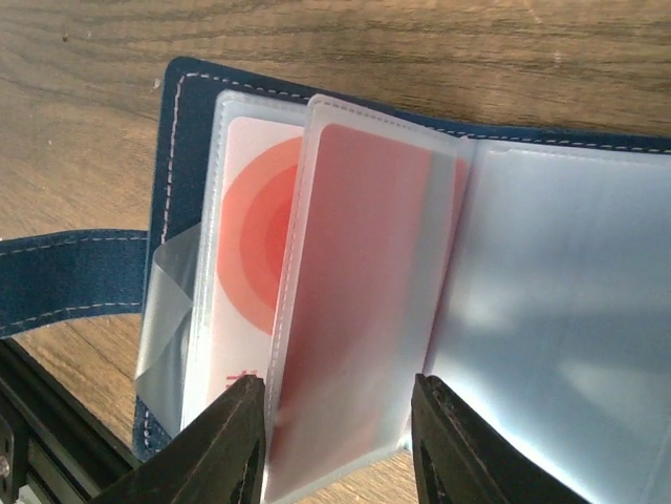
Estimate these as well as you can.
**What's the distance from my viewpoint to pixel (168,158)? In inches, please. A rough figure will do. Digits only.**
3

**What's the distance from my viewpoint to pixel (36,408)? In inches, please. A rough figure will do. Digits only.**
11

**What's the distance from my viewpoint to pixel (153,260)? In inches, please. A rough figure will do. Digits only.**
3

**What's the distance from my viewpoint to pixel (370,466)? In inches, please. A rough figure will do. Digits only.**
6

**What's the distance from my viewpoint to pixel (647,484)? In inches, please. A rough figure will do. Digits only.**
4

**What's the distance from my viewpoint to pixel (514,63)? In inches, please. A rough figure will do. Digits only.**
4

